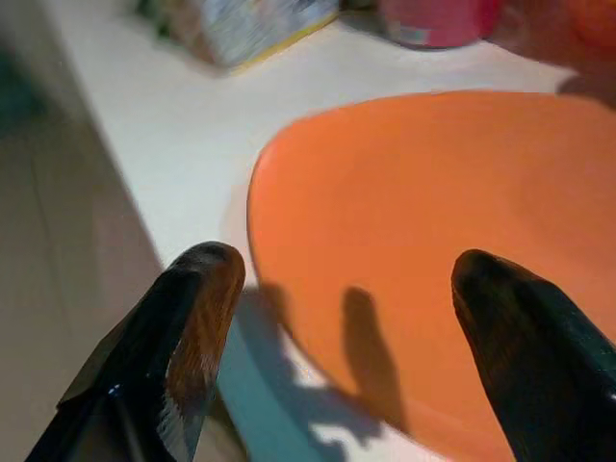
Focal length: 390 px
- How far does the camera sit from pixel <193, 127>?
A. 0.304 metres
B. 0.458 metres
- A. 0.304 metres
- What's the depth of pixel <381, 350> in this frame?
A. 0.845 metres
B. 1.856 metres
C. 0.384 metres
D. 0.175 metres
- D. 0.175 metres
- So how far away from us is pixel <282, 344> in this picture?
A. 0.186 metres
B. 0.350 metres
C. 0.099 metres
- A. 0.186 metres
